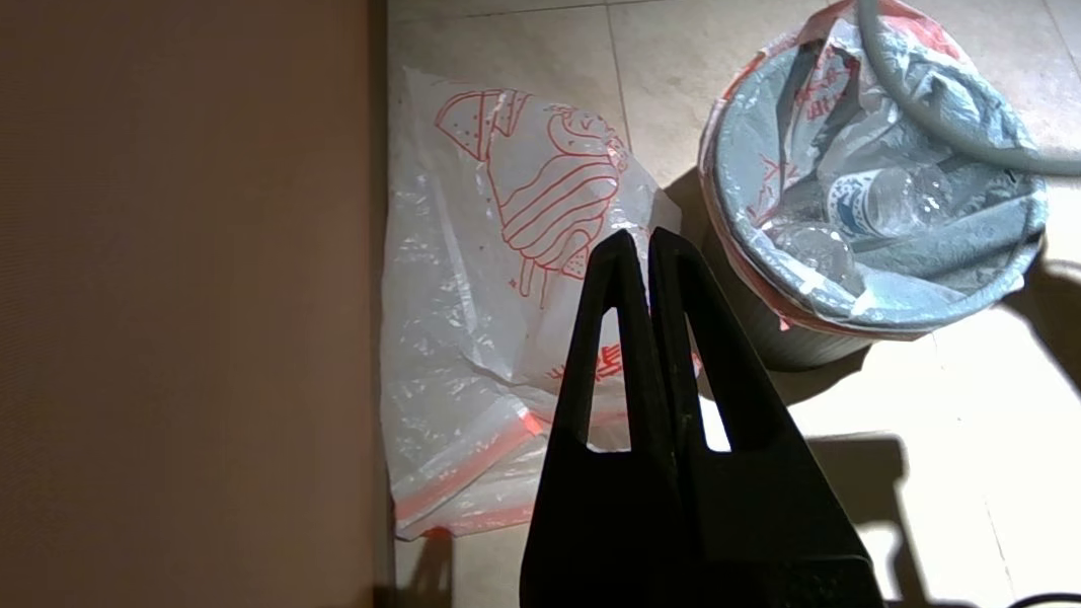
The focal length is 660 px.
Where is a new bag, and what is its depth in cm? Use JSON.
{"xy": [482, 315], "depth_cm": 63.9}
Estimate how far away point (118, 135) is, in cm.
25.2
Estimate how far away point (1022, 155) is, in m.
0.494
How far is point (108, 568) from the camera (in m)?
0.218
